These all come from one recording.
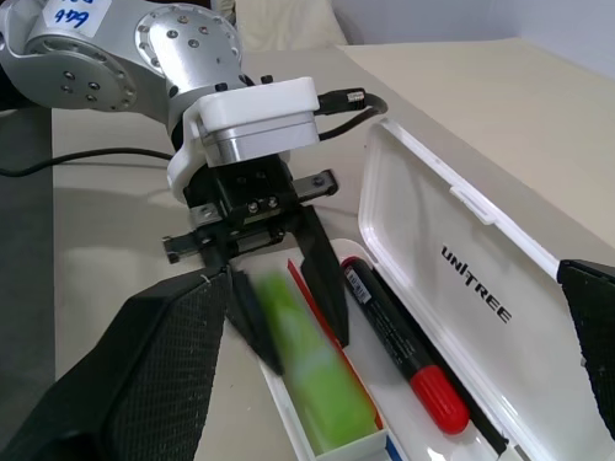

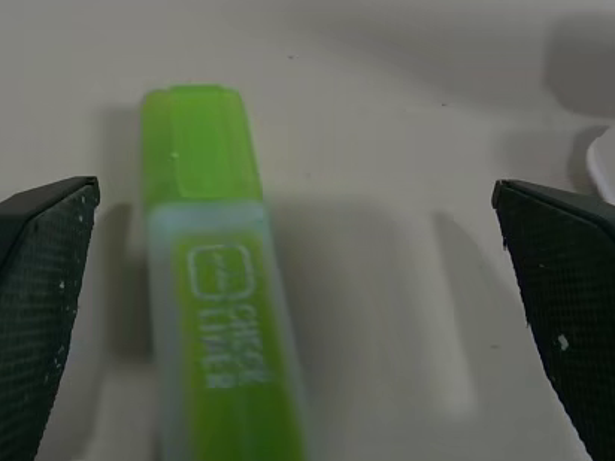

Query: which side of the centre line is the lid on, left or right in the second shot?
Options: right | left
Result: left
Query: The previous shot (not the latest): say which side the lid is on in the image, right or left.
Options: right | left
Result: right
